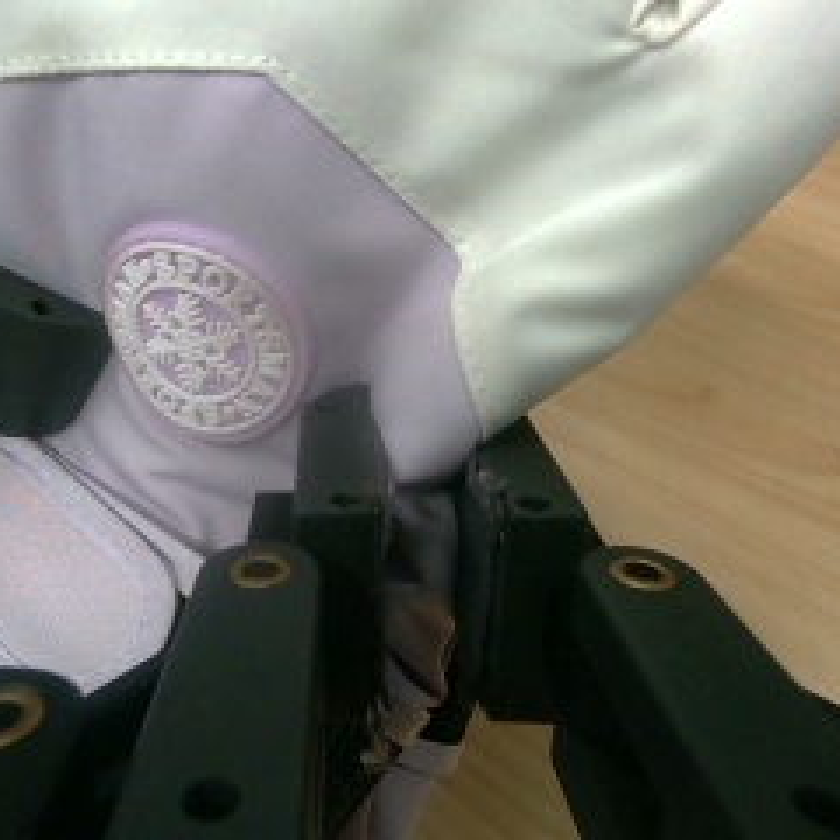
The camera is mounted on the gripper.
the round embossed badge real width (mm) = 26
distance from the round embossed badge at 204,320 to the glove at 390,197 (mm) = 25
